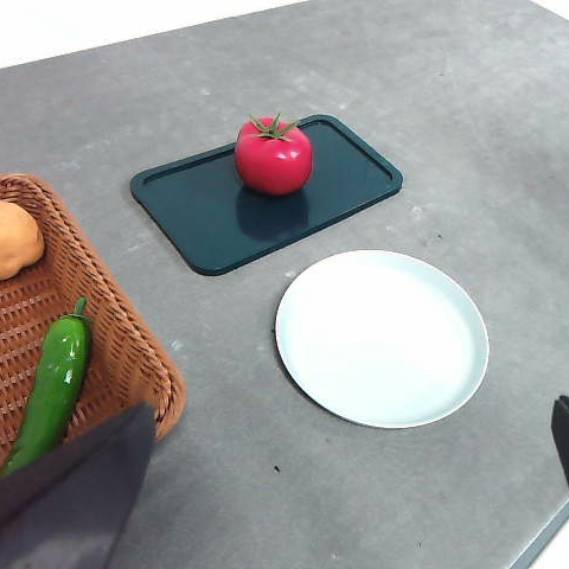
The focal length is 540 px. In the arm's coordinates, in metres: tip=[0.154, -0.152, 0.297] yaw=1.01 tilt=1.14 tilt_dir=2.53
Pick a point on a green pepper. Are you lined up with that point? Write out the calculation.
Green pepper: at (50, 385)
Where the gripper would land if lowered straight down: below the image
Gap right in the image: about -0.190 m
Gap up in the image: about 0.147 m
Image right, in the arm's axes = (cos(yaw), sin(yaw)) = (cos(1.01), sin(1.01)) = (0.532, 0.847)
Image up, in the arm's axes = (-sin(yaw), cos(yaw)) = (-0.847, 0.532)
Move = gap right * image right + gap up * image up = -0.190 * (0.532, 0.847) + 0.147 * (-0.847, 0.532) = (-0.226, -0.083) m
Target = tip + move = (0.154, -0.152) + (-0.226, -0.083) = (-0.072, -0.235) m
Distance to move = sqrt((-0.226)^2 + (-0.083)^2) = 0.241 m
Lined up (within 0.02 m)? 0.241 >= 0.02, so no
